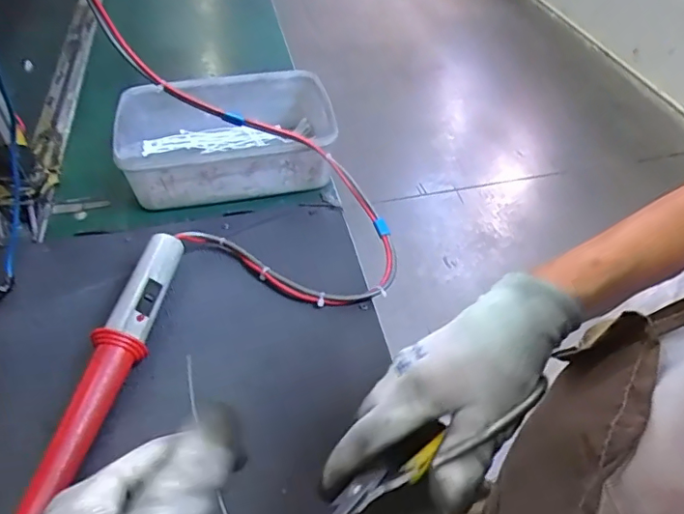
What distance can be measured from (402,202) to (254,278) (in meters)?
1.238

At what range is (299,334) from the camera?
45.5 centimetres

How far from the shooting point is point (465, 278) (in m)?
1.490

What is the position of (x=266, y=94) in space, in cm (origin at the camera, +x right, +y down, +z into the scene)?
(-9.1, -19.6, 64.8)

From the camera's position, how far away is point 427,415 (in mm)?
296

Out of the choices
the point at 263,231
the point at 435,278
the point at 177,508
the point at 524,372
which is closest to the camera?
the point at 177,508

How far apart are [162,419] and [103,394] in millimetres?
46

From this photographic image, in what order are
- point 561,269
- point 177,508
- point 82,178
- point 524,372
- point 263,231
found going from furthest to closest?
point 82,178 > point 263,231 > point 561,269 > point 524,372 > point 177,508

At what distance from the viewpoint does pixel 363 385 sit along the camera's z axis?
417 mm

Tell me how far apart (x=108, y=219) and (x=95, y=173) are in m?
0.106

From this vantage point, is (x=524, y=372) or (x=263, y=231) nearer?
(x=524, y=372)

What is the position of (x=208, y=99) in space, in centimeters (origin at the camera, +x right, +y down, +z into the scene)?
(-15.5, -18.3, 62.4)

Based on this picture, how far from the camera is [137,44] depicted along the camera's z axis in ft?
4.483

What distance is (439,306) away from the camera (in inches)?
55.51

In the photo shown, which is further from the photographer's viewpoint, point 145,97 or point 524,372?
point 145,97

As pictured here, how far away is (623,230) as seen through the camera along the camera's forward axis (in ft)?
1.130

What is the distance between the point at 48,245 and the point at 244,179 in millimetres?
201

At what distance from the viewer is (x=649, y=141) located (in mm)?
1918

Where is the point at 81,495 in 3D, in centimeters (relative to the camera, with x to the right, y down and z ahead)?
(-9.8, 8.9, 20.2)

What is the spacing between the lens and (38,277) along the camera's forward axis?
19.29 inches

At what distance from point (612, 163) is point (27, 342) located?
6.244 feet

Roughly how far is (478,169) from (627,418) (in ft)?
5.937

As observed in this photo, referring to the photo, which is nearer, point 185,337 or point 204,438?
point 204,438
